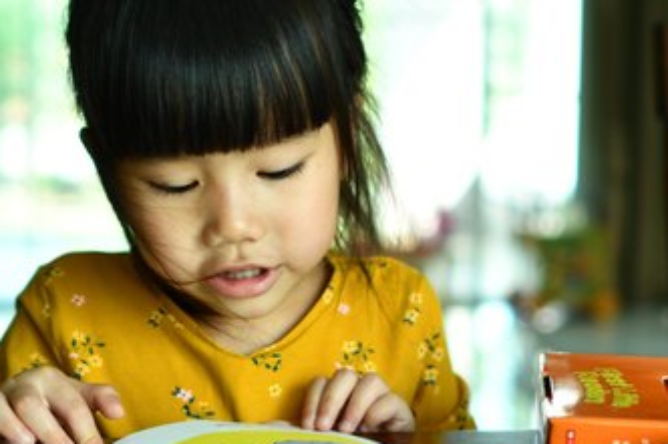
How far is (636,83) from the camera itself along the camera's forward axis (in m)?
4.67

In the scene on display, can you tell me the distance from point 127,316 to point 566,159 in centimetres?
378

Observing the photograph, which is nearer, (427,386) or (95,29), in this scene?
(95,29)

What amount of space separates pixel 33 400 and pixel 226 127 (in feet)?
0.70

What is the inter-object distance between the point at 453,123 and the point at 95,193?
1201 millimetres

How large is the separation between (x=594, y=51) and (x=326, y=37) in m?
3.82

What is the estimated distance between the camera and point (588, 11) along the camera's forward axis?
15.3 feet

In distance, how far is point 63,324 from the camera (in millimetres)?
1125

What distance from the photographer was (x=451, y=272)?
470 centimetres

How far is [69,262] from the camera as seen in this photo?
1.15 metres

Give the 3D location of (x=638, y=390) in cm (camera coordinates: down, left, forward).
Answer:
(10, -17, 81)

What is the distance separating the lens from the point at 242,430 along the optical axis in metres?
0.84

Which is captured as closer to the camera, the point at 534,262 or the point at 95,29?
the point at 95,29

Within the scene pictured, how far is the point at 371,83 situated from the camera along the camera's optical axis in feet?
3.74

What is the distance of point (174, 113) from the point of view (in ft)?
2.96

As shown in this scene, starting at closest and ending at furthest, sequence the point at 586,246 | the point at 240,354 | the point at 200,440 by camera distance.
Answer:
the point at 200,440 → the point at 240,354 → the point at 586,246

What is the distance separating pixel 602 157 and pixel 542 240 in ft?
1.96

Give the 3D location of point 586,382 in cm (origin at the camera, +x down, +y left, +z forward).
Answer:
(9, -14, 82)

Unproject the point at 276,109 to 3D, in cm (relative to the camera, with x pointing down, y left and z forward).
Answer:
(-7, 4, 93)

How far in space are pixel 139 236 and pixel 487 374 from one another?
275 centimetres

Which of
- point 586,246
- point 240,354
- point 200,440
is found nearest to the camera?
point 200,440

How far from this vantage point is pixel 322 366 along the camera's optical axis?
1132mm

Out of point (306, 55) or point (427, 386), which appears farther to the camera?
point (427, 386)
